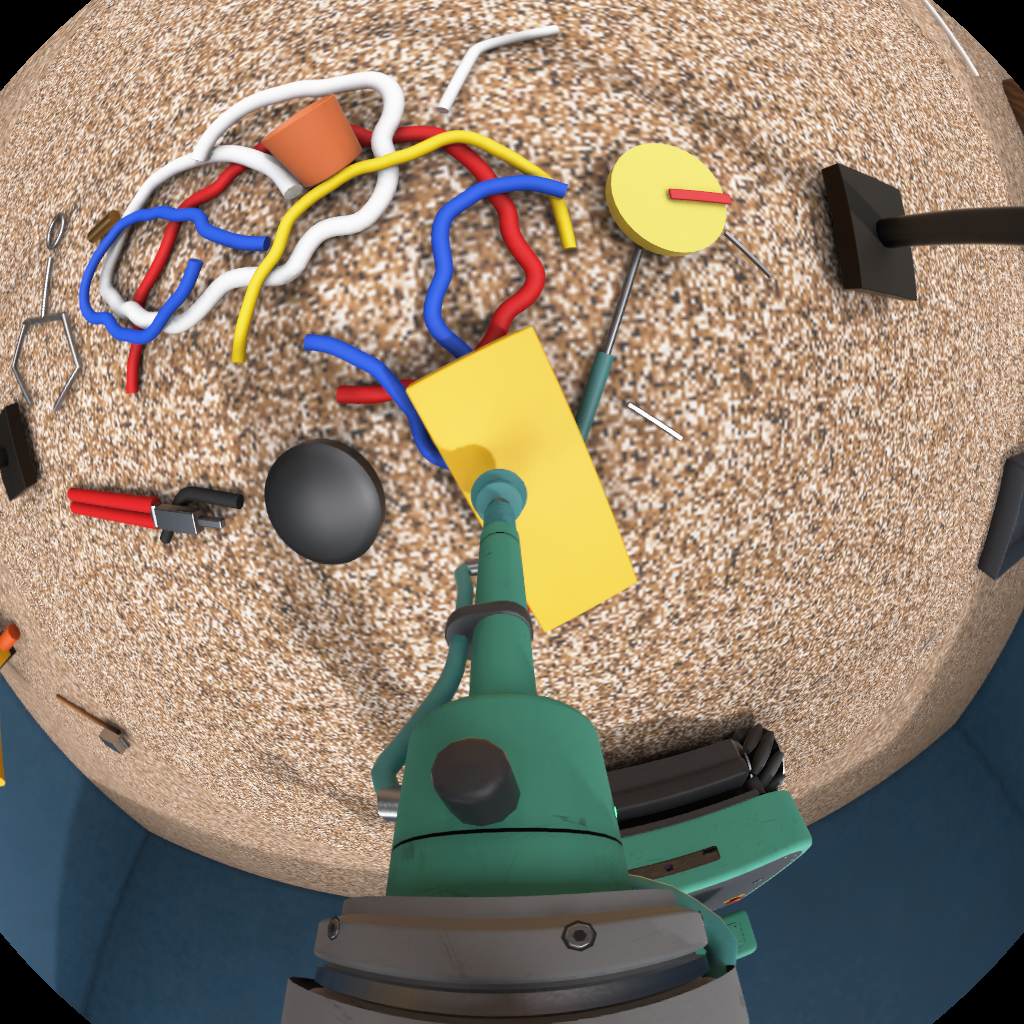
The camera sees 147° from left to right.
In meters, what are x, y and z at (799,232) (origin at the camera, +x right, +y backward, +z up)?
(0.295, -0.262, 0.286)

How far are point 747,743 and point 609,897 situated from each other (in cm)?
66.5

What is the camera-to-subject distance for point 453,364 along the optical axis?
233 millimetres

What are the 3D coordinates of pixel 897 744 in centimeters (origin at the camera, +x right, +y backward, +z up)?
(144.8, -80.4, -87.3)

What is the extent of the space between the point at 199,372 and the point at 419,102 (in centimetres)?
33.4

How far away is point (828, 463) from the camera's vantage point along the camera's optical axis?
0.36 metres

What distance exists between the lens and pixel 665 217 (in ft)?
0.79

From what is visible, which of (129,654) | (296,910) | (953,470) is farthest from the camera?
(296,910)

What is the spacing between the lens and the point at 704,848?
0.35 meters

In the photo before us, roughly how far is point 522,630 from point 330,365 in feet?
1.00

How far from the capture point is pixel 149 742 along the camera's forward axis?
1.922 feet

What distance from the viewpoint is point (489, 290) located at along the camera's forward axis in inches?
11.57

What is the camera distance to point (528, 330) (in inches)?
9.19

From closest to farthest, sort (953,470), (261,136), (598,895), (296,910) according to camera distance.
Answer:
1. (598,895)
2. (261,136)
3. (953,470)
4. (296,910)

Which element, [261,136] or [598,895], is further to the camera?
[261,136]

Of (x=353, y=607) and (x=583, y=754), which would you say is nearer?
(x=583, y=754)

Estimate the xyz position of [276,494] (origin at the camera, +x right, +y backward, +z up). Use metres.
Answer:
(-0.220, -0.329, 0.016)

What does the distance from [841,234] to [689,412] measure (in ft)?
0.91

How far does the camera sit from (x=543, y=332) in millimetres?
310

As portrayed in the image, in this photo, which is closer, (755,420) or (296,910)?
(755,420)

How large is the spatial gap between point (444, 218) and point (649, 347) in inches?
7.94

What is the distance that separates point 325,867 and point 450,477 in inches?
57.27

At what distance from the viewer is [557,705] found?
0.07 metres
